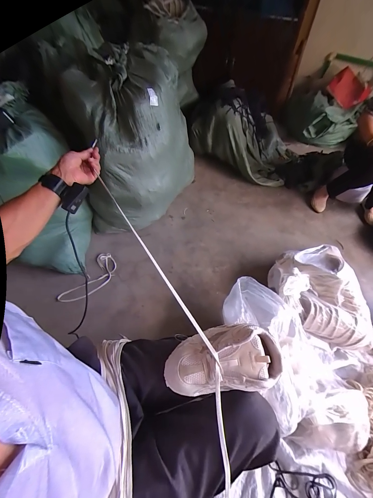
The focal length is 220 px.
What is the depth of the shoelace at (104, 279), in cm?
111.6
